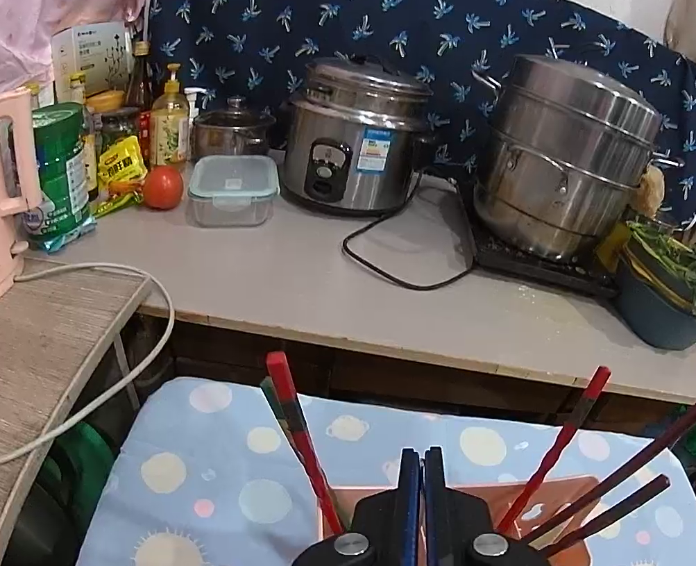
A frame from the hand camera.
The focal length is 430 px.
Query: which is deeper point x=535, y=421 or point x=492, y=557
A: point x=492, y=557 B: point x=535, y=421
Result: B
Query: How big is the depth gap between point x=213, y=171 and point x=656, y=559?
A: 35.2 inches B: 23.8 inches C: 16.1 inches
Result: C
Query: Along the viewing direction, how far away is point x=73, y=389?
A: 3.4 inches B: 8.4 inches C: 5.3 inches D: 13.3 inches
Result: D
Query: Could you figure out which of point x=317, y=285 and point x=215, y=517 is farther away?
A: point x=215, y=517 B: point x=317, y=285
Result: B
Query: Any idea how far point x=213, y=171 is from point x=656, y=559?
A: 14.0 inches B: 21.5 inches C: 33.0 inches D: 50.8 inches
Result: C
